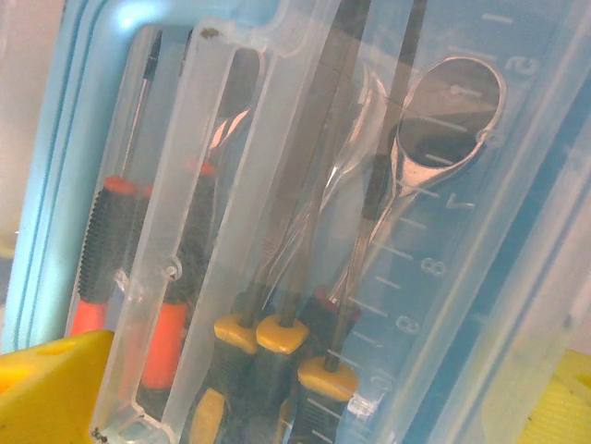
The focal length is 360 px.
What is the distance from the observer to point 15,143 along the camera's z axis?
0.27 m

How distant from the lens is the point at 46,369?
7.1cm

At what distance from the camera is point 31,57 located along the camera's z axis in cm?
25.6

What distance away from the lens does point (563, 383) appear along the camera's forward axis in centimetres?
6.7

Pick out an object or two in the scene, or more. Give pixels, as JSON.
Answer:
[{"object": "clear lid", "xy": [517, 277]}]

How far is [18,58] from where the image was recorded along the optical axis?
261 mm

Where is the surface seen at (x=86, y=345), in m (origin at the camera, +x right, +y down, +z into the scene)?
(-0.047, 0.028, 0.081)

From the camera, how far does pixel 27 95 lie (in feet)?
0.86

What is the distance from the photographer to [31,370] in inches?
2.80

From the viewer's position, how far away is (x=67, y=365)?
0.07 meters
